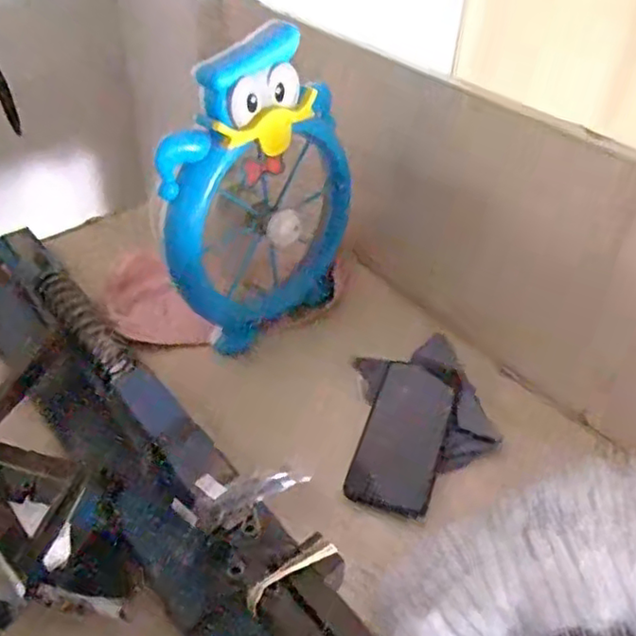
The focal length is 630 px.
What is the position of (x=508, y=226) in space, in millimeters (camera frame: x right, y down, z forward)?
(195, -93, 644)

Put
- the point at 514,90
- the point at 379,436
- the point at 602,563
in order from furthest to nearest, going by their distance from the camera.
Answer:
the point at 514,90, the point at 379,436, the point at 602,563

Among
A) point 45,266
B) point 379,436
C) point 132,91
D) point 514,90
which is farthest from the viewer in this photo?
point 514,90

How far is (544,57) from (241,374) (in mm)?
1468

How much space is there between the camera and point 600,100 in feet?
6.710

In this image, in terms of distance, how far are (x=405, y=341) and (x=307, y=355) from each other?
113mm

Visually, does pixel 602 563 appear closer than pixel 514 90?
Yes

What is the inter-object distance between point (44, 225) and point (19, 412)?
747mm

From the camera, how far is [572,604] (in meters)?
0.385

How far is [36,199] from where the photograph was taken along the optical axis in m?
1.155

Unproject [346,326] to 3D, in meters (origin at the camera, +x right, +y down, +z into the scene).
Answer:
(0.033, 0.010, 0.728)

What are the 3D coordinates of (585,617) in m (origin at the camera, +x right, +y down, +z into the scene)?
(0.162, 0.181, 0.381)

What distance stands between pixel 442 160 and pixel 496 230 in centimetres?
9.2

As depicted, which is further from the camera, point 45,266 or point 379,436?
point 379,436

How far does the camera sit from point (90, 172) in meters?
1.215

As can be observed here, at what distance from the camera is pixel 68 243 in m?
0.826

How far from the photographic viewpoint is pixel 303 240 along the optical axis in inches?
27.92

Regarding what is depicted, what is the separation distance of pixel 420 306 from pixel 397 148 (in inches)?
6.96

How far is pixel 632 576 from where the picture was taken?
0.367 metres

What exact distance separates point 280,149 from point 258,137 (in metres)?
0.030

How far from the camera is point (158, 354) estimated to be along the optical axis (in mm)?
668

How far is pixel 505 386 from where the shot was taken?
0.677m

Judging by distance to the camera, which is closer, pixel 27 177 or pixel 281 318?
pixel 281 318
